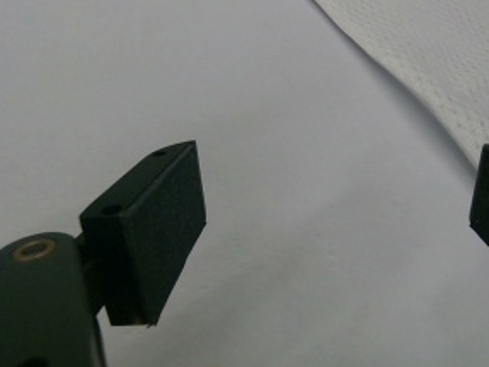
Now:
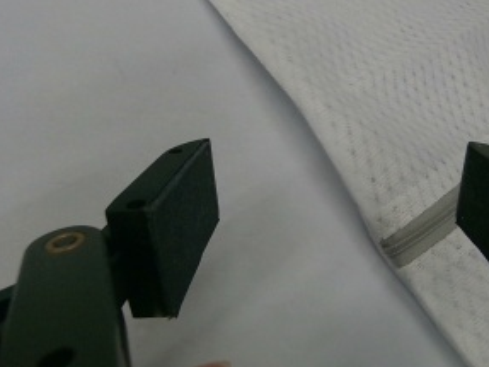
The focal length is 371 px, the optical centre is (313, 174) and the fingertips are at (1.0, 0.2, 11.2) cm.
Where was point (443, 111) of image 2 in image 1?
out of view
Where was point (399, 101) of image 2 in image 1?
out of view
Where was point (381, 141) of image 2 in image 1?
out of view
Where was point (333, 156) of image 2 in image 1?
[457, 136]
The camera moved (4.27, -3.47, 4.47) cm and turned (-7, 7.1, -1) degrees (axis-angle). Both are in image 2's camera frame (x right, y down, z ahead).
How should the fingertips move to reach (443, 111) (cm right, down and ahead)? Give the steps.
Match in image 1: out of view, so can't triangulate
Estimated depth ≈ 18.2 cm
Right of the camera = (x - centre x) · depth / focal length = (443 - 313) · 18.2 / 371 = 6.4 cm
Down from the camera = (y - centre y) · depth / focal length = (111 - 174) · 18.2 / 371 = -3.1 cm
Offset = (right, down, depth) - fingertips = (6.4, -3.1, 18.2) - (1.0, 0.2, 11.2) = (5.4, -3.3, 7.0) cm
Between the fingers? no
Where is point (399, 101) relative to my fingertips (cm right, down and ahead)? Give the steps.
Match in image 1: out of view, so can't triangulate
Estimated depth ≈ 17.6 cm
Right of the camera = (x - centre x) · depth / focal length = (399 - 313) · 17.6 / 371 = 4.1 cm
Down from the camera = (y - centre y) · depth / focal length = (101 - 174) · 17.6 / 371 = -3.5 cm
Offset = (right, down, depth) - fingertips = (4.1, -3.5, 17.6) - (1.0, 0.2, 11.2) = (3.1, -3.7, 6.4) cm
Between the fingers? no
